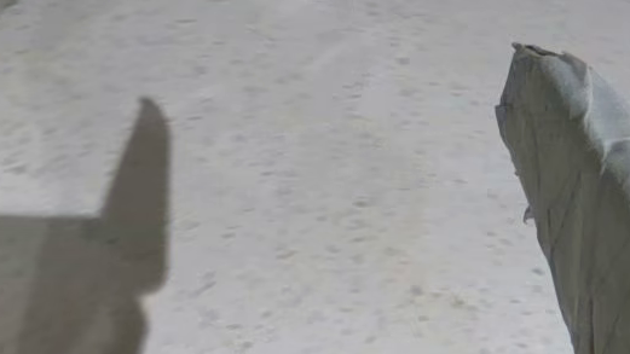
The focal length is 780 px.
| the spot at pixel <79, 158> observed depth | 29.1 cm. |
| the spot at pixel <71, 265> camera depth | 27.9 cm. |
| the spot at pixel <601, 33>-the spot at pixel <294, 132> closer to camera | The spot at pixel <294, 132>. |
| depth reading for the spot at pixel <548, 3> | 40.6 cm. |
